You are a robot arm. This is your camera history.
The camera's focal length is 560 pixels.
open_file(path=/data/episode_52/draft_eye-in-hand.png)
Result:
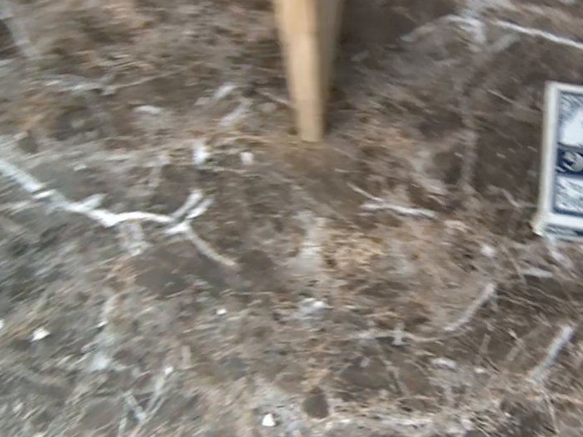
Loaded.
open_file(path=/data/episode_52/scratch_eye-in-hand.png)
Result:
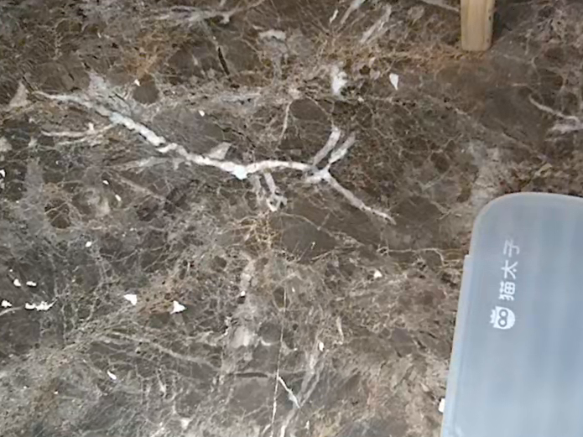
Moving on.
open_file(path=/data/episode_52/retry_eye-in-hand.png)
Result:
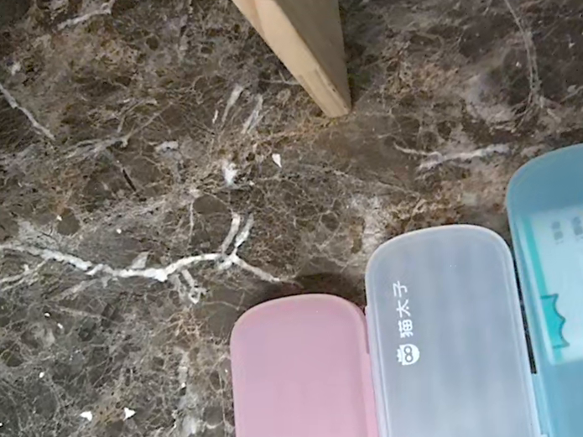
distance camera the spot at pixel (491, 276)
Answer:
10.5 inches.
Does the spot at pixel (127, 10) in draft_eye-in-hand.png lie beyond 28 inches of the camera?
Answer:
Nope.
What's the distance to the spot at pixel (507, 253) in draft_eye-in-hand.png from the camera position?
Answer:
13.9 inches.
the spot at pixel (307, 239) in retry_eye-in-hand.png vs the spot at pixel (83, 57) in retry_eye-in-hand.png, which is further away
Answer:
The spot at pixel (83, 57) in retry_eye-in-hand.png.
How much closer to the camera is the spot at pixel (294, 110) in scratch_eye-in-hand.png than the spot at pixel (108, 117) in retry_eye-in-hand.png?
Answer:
2.7 inches.
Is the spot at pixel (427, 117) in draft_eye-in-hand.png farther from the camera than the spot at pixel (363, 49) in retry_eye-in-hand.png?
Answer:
Yep.
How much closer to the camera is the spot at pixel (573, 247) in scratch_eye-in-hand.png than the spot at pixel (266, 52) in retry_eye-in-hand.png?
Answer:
4.2 inches.
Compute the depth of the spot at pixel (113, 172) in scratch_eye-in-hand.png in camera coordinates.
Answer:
13.4 inches.
